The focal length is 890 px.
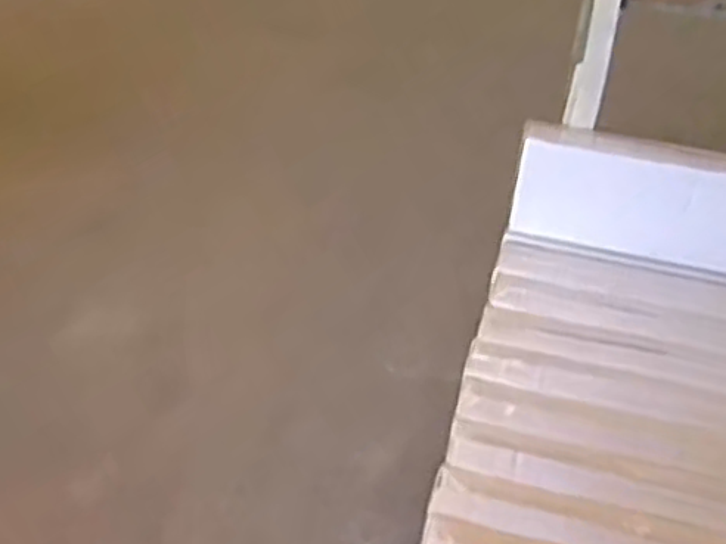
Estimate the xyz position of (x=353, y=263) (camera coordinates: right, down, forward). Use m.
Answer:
(-0.020, -0.019, 1.909)

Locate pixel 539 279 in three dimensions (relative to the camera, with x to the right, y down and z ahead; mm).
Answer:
(256, 11, 1298)

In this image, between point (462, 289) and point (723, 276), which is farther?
point (462, 289)

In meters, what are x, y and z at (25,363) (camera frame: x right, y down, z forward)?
(-0.666, 0.181, 1.778)

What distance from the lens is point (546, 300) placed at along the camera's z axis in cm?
127.5

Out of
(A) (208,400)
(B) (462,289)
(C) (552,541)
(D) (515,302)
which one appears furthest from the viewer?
(B) (462,289)

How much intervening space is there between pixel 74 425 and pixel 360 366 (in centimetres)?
55.9

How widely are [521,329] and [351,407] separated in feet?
2.000

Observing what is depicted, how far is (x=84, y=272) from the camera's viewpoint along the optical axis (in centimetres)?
193.5

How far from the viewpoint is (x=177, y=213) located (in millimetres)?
2028

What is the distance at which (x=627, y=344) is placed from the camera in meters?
1.212

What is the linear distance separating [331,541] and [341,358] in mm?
396

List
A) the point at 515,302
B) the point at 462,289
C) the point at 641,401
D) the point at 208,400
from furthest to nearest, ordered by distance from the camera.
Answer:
the point at 462,289, the point at 208,400, the point at 515,302, the point at 641,401

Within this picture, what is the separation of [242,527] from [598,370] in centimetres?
70.8

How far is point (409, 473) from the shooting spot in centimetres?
166.2

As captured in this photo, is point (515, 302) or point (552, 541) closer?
point (552, 541)

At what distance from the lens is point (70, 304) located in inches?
73.73

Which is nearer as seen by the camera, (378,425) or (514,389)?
(514,389)

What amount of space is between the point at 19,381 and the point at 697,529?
1.283m

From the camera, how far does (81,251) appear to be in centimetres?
199.3

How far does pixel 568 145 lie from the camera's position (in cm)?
127.4

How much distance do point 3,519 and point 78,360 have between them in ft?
1.086

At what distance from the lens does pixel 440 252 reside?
191.7 cm
